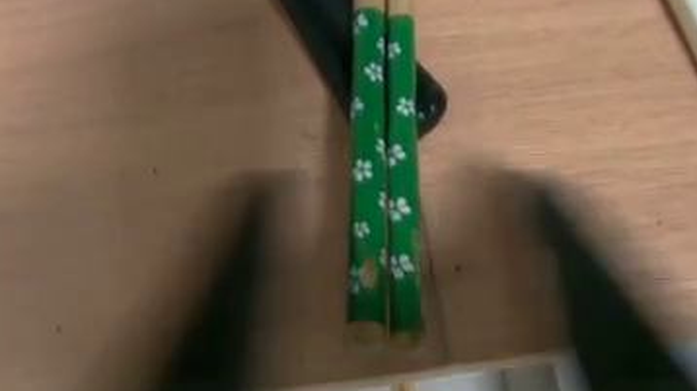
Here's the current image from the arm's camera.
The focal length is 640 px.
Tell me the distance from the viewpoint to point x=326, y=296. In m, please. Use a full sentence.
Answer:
Point x=326, y=296 has a depth from the camera of 0.138 meters.
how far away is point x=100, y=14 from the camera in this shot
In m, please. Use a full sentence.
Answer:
The distance between the lens and point x=100, y=14 is 0.165 meters.
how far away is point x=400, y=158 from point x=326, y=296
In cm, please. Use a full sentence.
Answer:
The Euclidean distance from point x=326, y=296 to point x=400, y=158 measures 3.6 centimeters.
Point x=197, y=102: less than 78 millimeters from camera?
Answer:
no
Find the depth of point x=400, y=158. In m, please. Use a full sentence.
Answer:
Relative to the camera, point x=400, y=158 sits at a depth of 0.124 meters.
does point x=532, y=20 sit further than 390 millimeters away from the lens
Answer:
no
